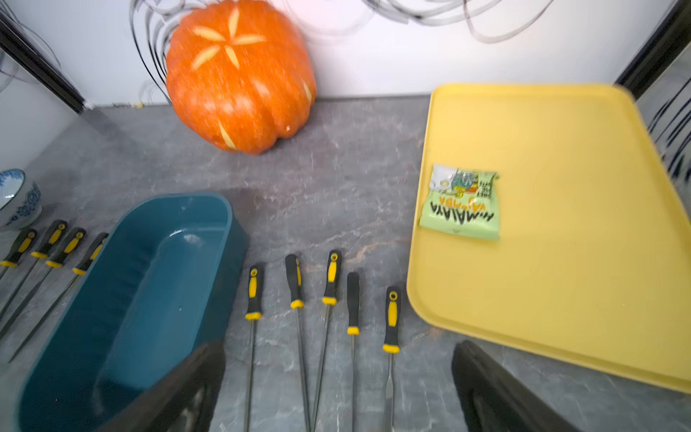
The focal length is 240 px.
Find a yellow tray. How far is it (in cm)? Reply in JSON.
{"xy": [577, 291], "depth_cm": 24.3}
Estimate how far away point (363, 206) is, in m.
0.34
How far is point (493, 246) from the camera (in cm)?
28.0
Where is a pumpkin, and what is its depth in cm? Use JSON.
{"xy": [241, 84], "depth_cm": 32.6}
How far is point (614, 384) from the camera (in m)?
0.21
